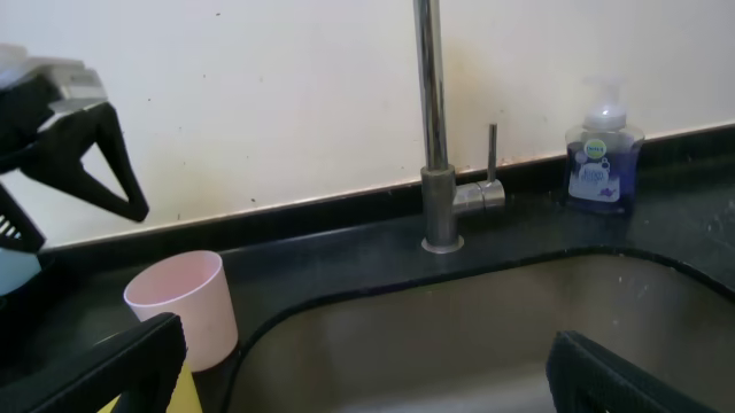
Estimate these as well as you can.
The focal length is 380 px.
Trimming a strip off just one side edge, which side, left or right, would you crop to cut out the pink cup but keep the faucet?
left
Looking at this photo, which side of the pink cup holds the faucet, right or left?
right
